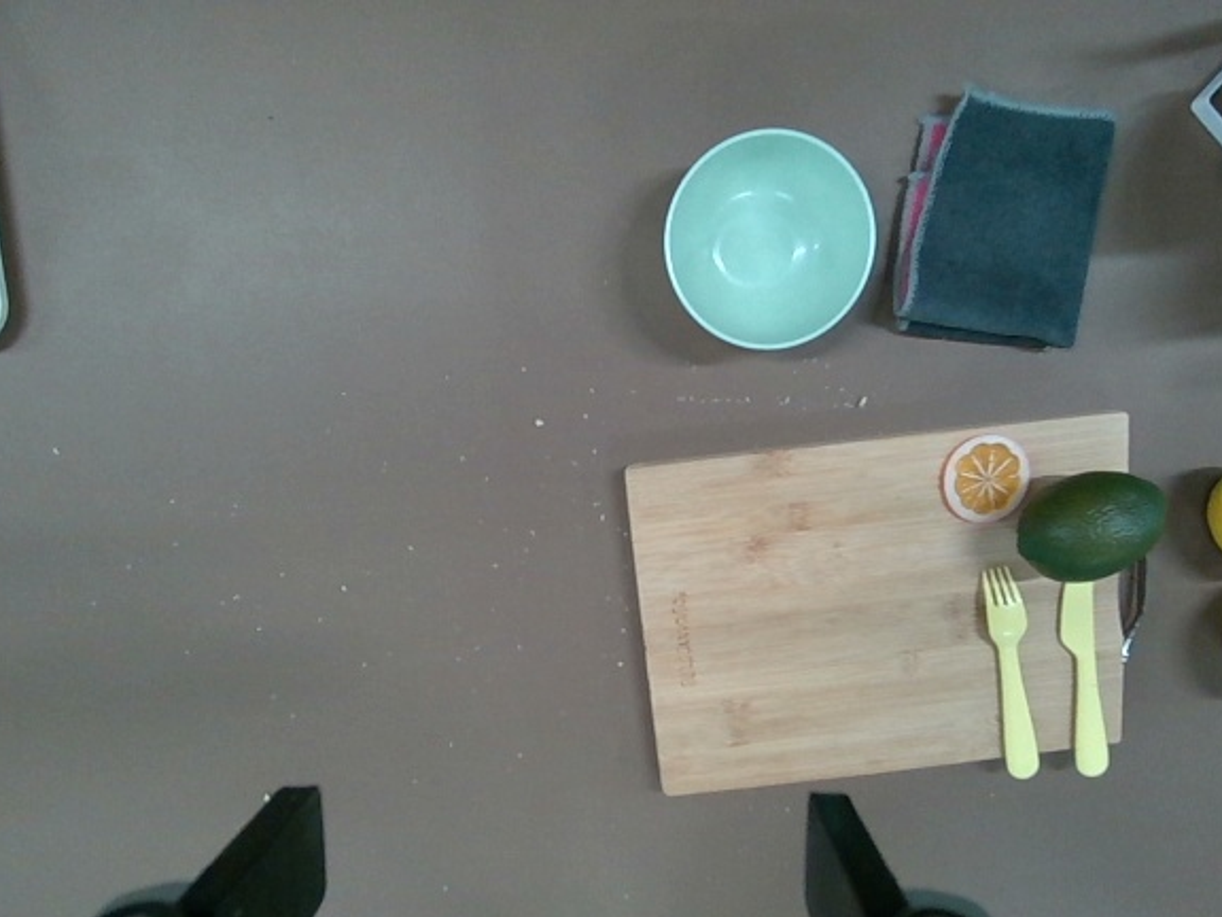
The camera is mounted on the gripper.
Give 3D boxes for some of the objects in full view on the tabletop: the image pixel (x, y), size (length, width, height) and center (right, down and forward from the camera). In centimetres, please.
- dark green cloth: [1002, 249], [14.3, 11.2, 2.4], [24.1, -14.3, 50.8] cm
- mint green bowl: [771, 236], [12.0, 11.6, 4.8], [9.1, -12.8, 49.9] cm

